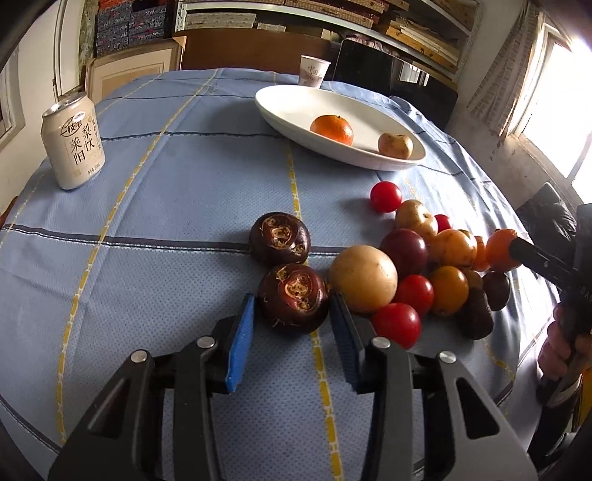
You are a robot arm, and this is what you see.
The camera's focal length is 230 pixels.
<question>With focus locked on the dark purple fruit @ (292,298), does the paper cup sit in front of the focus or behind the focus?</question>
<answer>behind the focus</answer>
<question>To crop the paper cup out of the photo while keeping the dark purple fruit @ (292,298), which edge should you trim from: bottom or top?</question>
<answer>top</answer>
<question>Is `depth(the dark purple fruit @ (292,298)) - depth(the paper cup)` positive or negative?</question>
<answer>negative</answer>
